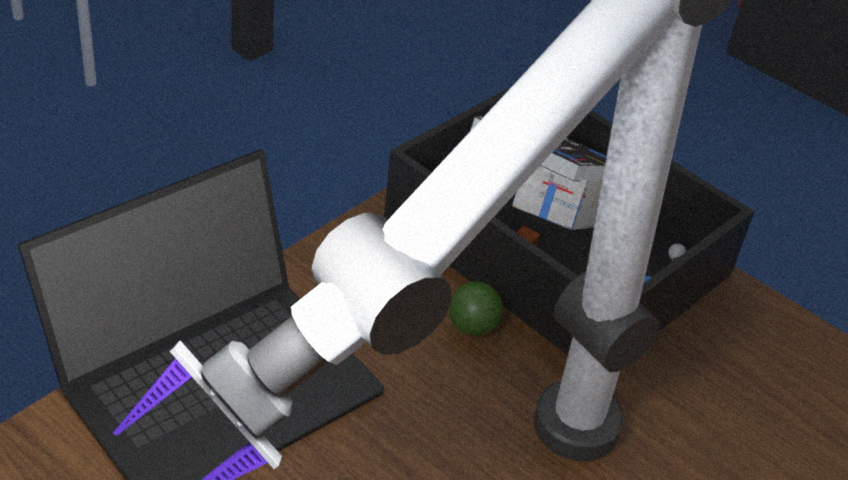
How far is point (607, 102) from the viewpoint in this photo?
11.005 ft

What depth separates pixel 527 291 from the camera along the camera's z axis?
1.585 meters

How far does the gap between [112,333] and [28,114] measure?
178.0 centimetres

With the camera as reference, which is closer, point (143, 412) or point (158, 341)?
point (143, 412)

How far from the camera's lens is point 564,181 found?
161.6cm

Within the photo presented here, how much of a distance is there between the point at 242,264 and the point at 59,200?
1443 mm

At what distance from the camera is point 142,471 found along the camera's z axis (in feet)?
4.501

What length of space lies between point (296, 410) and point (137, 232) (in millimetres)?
283

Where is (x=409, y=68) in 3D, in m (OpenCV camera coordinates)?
(-0.040, -0.476, 3.385)

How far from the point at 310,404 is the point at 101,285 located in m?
0.284

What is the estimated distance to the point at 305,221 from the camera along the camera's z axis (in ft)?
9.437

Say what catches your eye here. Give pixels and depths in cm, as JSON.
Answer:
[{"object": "laptop", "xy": [167, 293], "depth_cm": 149.5}]

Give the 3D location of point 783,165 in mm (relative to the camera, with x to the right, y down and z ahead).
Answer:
(948, -196, 3217)

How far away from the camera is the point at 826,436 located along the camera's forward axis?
152.2 centimetres

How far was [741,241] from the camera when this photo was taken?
1.677 meters

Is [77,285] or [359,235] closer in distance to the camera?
[359,235]

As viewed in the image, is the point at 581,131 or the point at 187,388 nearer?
the point at 187,388

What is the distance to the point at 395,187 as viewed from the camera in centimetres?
169.8
